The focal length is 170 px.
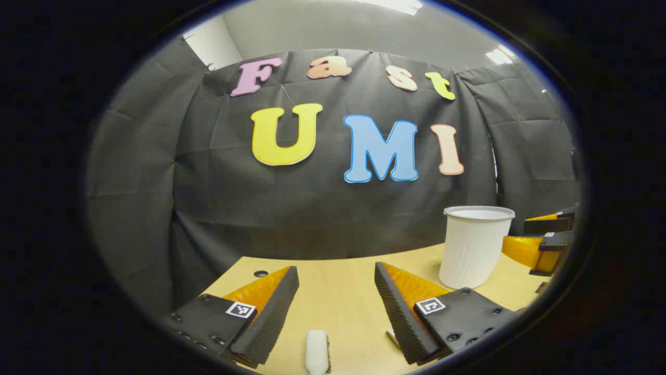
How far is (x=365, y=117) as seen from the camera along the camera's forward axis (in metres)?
0.659

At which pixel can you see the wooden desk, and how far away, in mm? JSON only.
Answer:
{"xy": [338, 281], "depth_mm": 479}

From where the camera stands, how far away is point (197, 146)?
24.52 inches

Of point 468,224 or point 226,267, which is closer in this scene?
point 468,224

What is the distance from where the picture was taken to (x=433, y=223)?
2.238 ft

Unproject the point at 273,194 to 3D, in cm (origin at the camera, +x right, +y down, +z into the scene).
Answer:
(-23.9, 2.0, 64.3)

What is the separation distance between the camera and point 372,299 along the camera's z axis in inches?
14.46

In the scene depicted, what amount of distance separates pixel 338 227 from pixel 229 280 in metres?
0.484

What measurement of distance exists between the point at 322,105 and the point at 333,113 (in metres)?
0.070

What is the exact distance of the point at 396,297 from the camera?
8.0cm

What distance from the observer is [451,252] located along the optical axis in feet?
1.180

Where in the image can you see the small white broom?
[316, 352]

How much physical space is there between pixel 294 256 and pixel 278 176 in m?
0.390

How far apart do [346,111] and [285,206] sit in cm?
52.8

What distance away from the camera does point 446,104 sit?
676 millimetres

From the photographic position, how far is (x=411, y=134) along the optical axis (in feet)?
2.179

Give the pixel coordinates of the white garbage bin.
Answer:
(474, 245)

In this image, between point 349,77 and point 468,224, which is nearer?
point 468,224

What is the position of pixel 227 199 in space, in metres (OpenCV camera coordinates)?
(-0.464, 0.050, 0.631)
